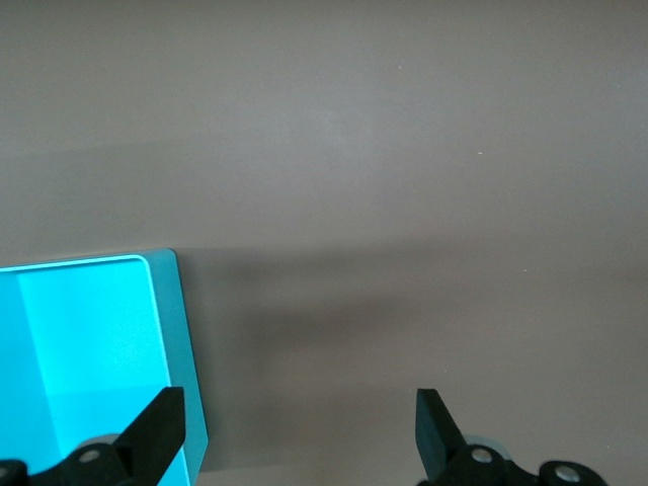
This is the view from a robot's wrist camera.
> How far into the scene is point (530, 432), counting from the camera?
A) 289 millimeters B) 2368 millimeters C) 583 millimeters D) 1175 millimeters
C) 583 millimeters
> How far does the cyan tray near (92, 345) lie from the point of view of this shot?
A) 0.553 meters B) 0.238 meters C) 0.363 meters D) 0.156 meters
A) 0.553 meters
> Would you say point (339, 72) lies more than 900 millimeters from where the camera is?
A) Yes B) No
B) No
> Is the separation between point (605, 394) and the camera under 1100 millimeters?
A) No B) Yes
B) Yes
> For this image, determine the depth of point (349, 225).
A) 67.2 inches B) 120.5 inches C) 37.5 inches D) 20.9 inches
D) 20.9 inches
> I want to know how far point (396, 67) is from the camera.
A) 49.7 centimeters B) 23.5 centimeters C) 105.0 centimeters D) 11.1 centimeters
A) 49.7 centimeters
